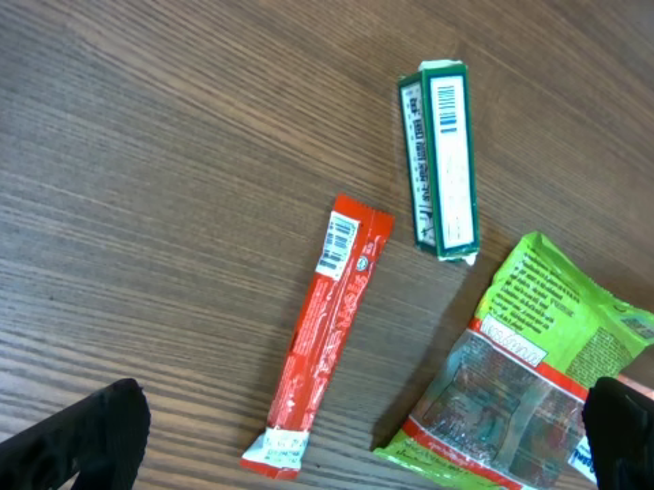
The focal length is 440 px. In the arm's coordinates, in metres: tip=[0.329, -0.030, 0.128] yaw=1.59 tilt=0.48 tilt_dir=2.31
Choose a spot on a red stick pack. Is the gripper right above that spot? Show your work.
Red stick pack: at (360, 225)
Where the gripper would land: (266, 272)
Offset right in the image: about 0.049 m
Offset up in the image: about 0.024 m
Image right, in the arm's axes = (cos(yaw), sin(yaw)) = (cos(1.59), sin(1.59)) = (-0.019, 1.000)
Image up, in the arm's axes = (-sin(yaw), cos(yaw)) = (-1.000, -0.019)
Move = offset right * image right + offset up * image up = 0.049 * (-0.019, 1.000) + 0.024 * (-1.000, -0.019) = (-0.025, 0.049) m
New position = tip + move = (0.329, -0.030) + (-0.025, 0.049) = (0.304, 0.019) m
Length of the move = sqrt((-0.025)^2 + 0.049^2) = 0.055 m
Lined up (within 0.02 m)? 0.055 >= 0.02, so no
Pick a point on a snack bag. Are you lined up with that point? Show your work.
Snack bag: at (491, 434)
Where the gripper would land: (266, 272)
Offset right in the image: about 0.130 m
Offset up in the image: about -0.107 m
Image right, in the arm's axes = (cos(yaw), sin(yaw)) = (cos(1.59), sin(1.59)) = (-0.019, 1.000)
Image up, in the arm's axes = (-sin(yaw), cos(yaw)) = (-1.000, -0.019)
Move = offset right * image right + offset up * image up = 0.130 * (-0.019, 1.000) + (-0.107) * (-1.000, -0.019) = (0.105, 0.132) m
New position = tip + move = (0.329, -0.030) + (0.105, 0.132) = (0.434, 0.102) m
Length of the move = sqrt(0.105^2 + 0.132^2) = 0.169 m
Lined up (within 0.02 m)? 0.169 >= 0.02, so no
